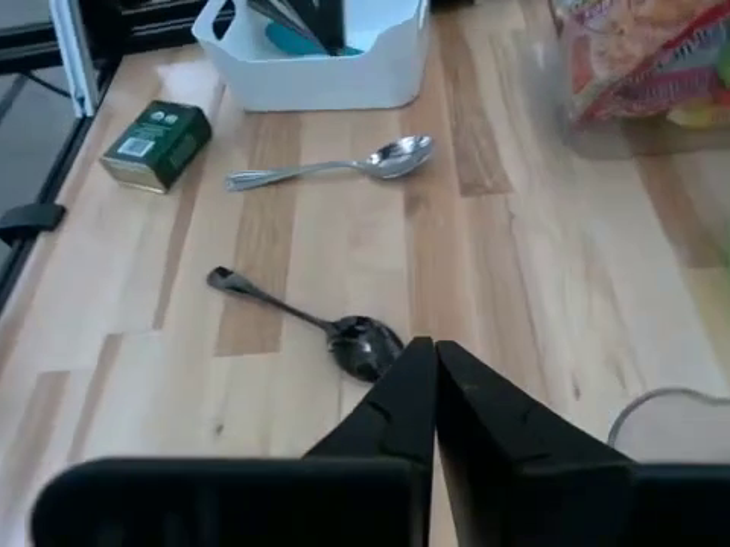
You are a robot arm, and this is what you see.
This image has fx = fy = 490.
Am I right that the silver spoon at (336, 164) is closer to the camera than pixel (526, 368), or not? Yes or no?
No.
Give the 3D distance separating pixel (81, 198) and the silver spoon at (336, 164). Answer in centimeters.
23.9 cm.
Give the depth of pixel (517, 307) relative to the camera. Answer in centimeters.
31.3 cm.
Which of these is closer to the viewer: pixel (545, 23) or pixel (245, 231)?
Pixel (245, 231).
